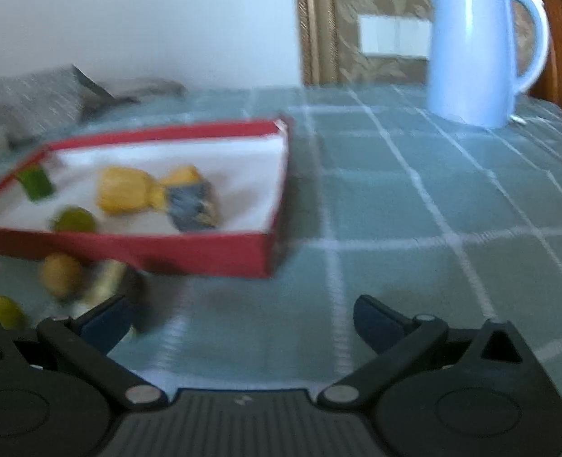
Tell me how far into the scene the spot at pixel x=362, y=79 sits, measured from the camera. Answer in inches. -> About 26.6in
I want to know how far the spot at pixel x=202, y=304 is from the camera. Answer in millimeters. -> About 185mm
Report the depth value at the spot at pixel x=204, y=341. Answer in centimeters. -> About 16.3cm
